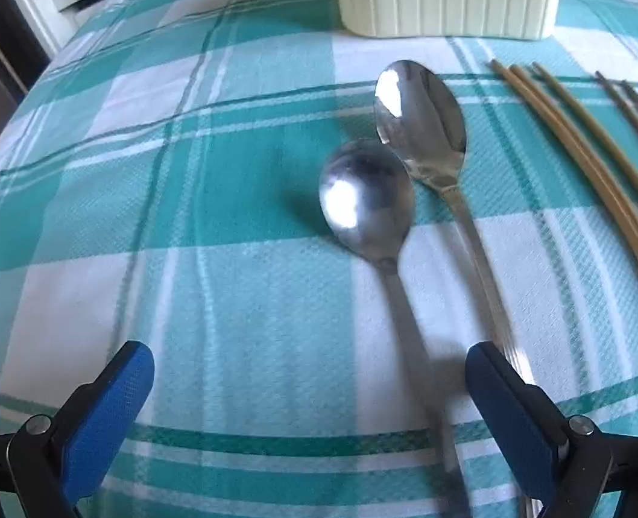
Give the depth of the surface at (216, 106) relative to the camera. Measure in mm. 199
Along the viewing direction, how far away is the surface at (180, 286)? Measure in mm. 144
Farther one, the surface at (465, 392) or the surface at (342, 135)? surface at (342, 135)
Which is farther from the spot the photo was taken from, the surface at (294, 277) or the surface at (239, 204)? surface at (239, 204)
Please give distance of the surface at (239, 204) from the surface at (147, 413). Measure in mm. 95
